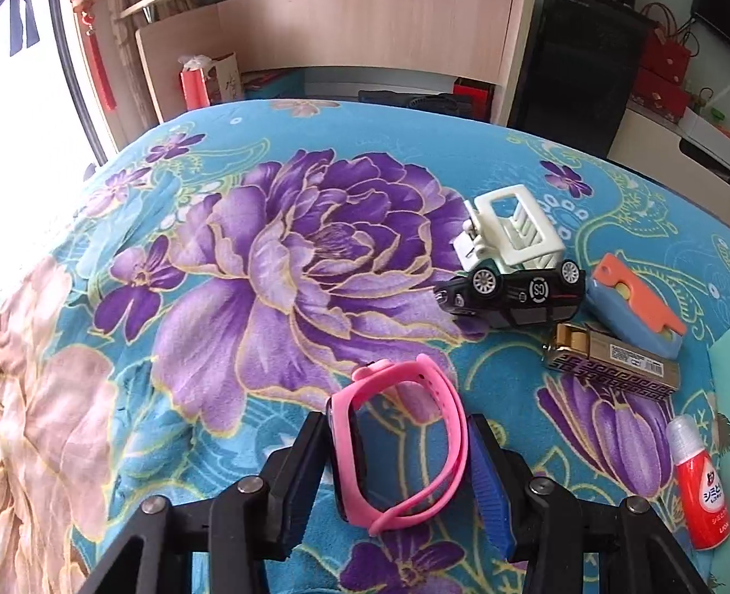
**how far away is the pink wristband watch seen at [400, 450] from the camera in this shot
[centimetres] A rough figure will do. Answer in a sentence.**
I'd estimate 12 cm.

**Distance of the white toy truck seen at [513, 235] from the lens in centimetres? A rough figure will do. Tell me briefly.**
Close to 16 cm.

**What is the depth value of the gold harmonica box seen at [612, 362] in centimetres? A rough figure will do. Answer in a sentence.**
The depth is 12 cm.

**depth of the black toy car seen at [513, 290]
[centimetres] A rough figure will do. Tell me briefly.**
Looks like 13 cm.

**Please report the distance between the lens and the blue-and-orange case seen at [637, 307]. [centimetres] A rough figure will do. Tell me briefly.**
Estimated at 14 cm.

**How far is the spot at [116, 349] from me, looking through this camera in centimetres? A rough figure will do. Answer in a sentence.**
It's about 15 cm away.

